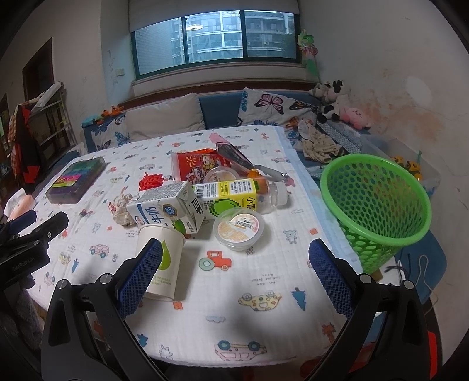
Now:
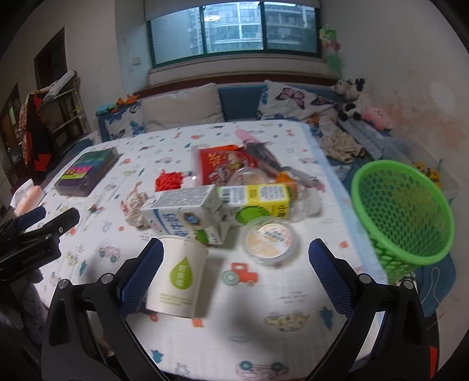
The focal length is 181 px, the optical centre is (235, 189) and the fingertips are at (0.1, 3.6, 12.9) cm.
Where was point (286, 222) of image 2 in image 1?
[255, 212]
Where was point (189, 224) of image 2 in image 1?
[167, 215]
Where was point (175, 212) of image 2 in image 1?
[155, 205]
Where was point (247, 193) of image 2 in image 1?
[218, 188]
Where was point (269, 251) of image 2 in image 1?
[238, 236]
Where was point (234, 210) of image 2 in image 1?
[208, 203]
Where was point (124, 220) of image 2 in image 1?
[112, 220]
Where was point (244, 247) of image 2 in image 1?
[217, 235]
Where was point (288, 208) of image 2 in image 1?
[256, 200]
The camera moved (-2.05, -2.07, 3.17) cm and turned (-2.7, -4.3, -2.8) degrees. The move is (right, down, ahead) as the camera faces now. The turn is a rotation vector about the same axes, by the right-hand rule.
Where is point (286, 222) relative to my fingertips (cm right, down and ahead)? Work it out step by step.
Match in image 1: (255, 212)
Lens distortion: too large to triangulate
Depth by eye ≈ 22.8 cm
Right of the camera ≈ 6.6 cm
Down from the camera ≈ 4.3 cm
From the fingertips = (right, down, depth) - fingertips = (6.6, 4.3, 22.8) - (0.1, 3.6, 12.9) = (6.5, 0.7, 9.9) cm
Between the fingers? no
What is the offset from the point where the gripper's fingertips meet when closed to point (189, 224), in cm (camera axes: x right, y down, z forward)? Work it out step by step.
Match in image 1: (167, 215)
Lens distortion: small
Corrected for the turn = (167, 215) rotated by (2.7, 4.3, 2.8) degrees = (181, 203)
Disparity in y = 203 - 224 = -21 px
Pixels from centre = 203 - 189 = 14 px
Depth = (focal length · move down - pixels from centre · move ahead) / disparity = (181 · (-2.07) - 14 · 3.17) / (-21) = (-374.67 - 44.38) / (-21) = -419.05 / (-21) = 20.0 cm
Right of the camera ≈ -5.3 cm
Down from the camera ≈ 4.0 cm
From the fingertips = (right, down, depth) - fingertips = (-5.3, 4.0, 20.0) - (0.1, 3.6, 12.9) = (-5.4, 0.4, 7.1) cm
Between the fingers? no
